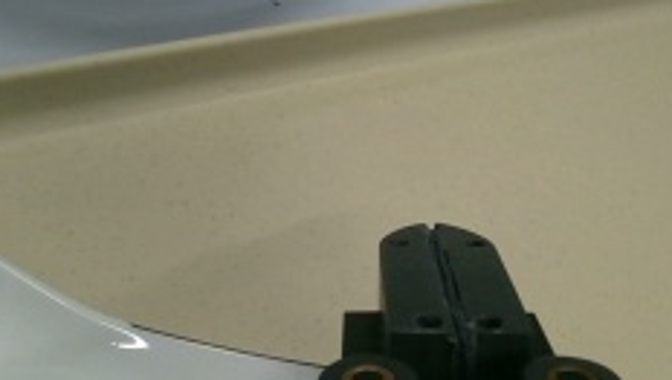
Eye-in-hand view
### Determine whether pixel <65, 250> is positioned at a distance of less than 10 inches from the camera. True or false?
True.

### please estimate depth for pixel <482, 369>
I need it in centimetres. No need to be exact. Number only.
7

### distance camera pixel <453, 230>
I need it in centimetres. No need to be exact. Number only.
11

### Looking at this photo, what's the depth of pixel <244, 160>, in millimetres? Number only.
147

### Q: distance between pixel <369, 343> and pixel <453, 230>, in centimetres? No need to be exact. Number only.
3

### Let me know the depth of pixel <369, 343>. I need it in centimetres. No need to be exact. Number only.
8

